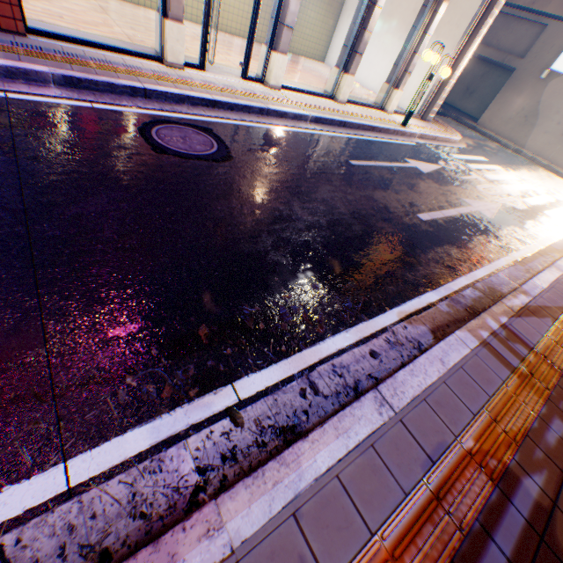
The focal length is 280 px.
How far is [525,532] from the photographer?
1831 millimetres

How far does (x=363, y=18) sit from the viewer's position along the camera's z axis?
836cm

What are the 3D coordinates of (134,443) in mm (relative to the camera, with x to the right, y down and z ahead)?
(-888, 978, 1696)

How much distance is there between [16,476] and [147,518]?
0.71 metres

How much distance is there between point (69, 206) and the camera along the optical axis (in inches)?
113

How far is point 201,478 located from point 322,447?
75cm

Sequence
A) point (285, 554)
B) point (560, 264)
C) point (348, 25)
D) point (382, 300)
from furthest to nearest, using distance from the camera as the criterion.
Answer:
1. point (348, 25)
2. point (560, 264)
3. point (382, 300)
4. point (285, 554)

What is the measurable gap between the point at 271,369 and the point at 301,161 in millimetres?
4591

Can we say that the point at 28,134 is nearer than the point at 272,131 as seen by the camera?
Yes

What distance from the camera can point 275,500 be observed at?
1.54 meters

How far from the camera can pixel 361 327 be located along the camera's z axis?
2957 millimetres

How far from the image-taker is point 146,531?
1.45 metres

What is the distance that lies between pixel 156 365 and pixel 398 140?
1062 cm

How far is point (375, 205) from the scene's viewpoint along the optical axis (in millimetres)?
5262

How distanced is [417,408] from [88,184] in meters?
4.00

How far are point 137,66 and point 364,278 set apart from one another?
6.49 metres

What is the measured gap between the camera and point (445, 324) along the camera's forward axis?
3408 mm

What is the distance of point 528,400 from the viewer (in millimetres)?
2662

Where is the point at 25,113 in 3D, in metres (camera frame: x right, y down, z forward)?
(-3.45, -2.27, 3.80)

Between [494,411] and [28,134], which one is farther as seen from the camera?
[28,134]

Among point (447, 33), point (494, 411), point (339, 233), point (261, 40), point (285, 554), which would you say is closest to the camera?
point (285, 554)

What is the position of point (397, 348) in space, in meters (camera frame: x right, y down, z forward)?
(1.18, 0.69, 2.88)

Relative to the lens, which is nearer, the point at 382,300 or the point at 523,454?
the point at 523,454
